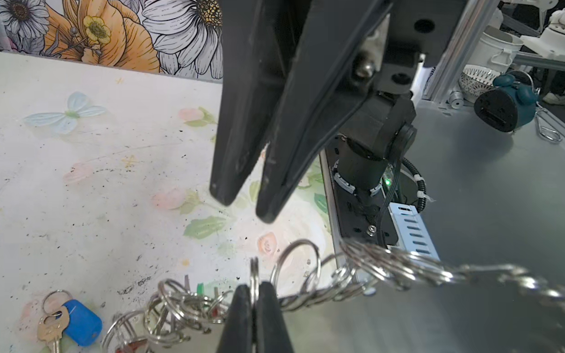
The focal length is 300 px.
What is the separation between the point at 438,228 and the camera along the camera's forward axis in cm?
44.7

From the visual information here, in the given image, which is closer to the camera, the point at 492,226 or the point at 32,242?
the point at 32,242

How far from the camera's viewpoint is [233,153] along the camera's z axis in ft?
0.307

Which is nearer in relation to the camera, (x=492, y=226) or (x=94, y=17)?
(x=492, y=226)

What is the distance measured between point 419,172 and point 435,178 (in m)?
0.026

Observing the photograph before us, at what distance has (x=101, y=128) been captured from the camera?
460mm

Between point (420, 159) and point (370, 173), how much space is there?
6.79 inches

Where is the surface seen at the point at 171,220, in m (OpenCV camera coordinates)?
(-0.137, 0.048, 0.373)

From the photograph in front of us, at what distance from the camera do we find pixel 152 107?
0.517 m

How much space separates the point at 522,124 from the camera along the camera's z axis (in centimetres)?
63.4

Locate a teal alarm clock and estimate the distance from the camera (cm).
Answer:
(503,104), 62.8 cm

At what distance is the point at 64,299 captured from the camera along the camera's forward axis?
0.292m

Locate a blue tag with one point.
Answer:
(83, 320)

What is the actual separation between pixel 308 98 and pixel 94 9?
717 millimetres

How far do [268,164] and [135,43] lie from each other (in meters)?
0.693

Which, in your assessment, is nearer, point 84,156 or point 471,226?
point 84,156

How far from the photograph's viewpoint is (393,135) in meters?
0.366

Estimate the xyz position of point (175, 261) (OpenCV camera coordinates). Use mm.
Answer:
(-118, 84, 339)

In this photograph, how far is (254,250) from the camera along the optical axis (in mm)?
368
